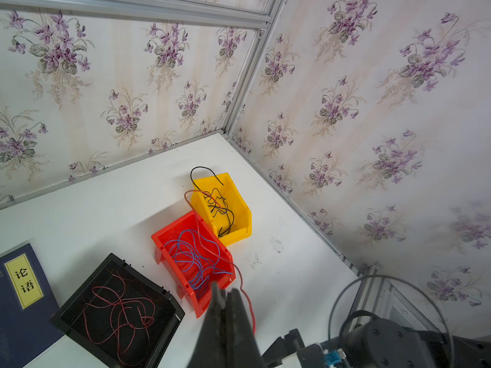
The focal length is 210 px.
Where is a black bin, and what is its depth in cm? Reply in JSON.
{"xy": [146, 350], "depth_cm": 38.5}
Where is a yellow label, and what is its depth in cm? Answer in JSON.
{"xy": [26, 284], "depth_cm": 37.6}
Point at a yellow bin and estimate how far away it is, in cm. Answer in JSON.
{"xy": [218, 188], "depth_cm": 62.3}
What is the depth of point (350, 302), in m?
0.600
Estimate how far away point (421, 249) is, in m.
0.611
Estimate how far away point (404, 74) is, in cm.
51.5
